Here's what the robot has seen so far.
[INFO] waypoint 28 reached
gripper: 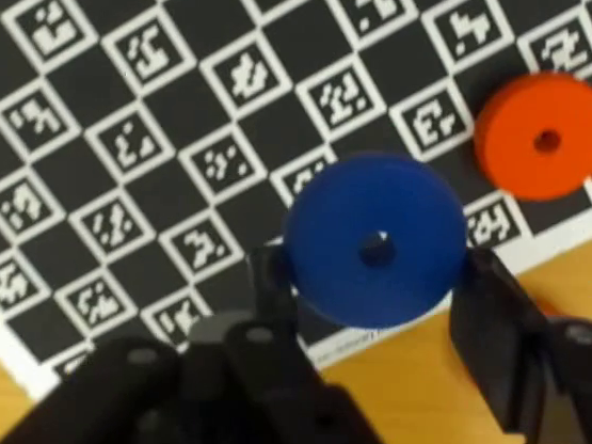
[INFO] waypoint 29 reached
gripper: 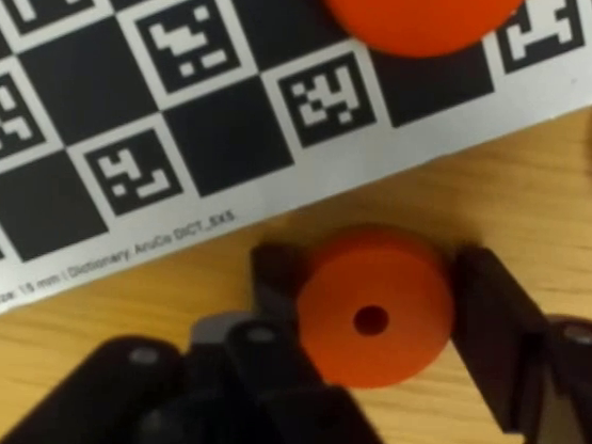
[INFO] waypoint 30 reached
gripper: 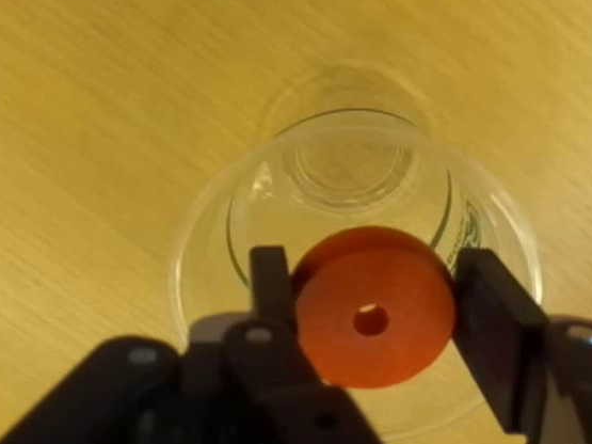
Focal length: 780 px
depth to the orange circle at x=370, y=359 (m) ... 0.177
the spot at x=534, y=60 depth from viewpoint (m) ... 0.284
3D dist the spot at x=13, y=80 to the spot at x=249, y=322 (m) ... 0.208
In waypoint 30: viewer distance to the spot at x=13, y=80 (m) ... 0.296
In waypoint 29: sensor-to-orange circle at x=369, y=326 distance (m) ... 0.170
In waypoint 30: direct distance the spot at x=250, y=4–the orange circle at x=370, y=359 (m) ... 0.153
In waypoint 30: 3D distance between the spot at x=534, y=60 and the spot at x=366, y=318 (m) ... 0.151
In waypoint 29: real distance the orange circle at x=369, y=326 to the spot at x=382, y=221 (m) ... 0.023
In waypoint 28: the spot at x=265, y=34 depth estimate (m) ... 0.219
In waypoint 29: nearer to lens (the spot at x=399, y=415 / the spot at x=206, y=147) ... spot at x=206, y=147
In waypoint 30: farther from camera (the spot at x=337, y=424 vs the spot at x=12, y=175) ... spot at x=12, y=175
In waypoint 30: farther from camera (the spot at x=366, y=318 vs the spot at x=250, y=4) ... spot at x=250, y=4
